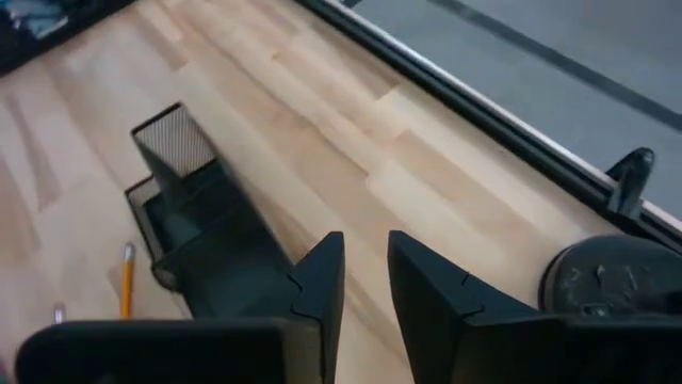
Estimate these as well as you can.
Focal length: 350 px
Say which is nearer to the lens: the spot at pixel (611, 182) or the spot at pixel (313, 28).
spot at pixel (611, 182)

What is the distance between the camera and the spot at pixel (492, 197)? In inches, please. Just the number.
13.8

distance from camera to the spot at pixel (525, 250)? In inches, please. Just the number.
12.7

